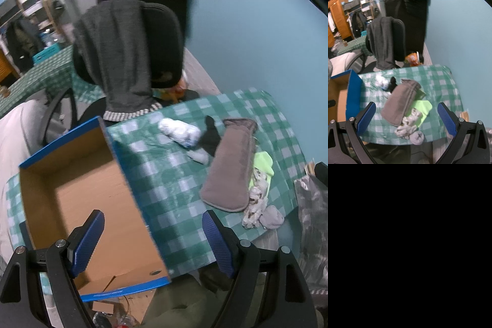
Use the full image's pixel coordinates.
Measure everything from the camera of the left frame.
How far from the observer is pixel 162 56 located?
456 mm

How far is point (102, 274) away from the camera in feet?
0.883

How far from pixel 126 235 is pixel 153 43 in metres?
0.596

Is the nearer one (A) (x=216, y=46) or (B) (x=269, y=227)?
(B) (x=269, y=227)

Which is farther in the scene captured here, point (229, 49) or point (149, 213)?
point (229, 49)

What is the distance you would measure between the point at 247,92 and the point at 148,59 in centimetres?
36.3

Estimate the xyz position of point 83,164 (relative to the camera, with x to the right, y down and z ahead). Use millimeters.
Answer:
(-196, 0, 341)

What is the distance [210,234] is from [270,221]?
28.7cm

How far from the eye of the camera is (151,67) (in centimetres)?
51.2

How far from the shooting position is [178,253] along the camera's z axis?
0.291 metres

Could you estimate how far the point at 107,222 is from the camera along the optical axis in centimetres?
30.6

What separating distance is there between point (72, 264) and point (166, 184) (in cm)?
28.1

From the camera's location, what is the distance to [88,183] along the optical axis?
1.080 ft

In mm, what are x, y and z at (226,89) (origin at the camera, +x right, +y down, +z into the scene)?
(332, -392, 702)

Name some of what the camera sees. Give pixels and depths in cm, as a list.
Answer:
- cardboard box [93, 202]: 31.7 cm

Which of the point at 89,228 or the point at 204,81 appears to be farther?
the point at 204,81

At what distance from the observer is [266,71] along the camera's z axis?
0.393 metres

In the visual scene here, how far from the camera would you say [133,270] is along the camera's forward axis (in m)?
0.277
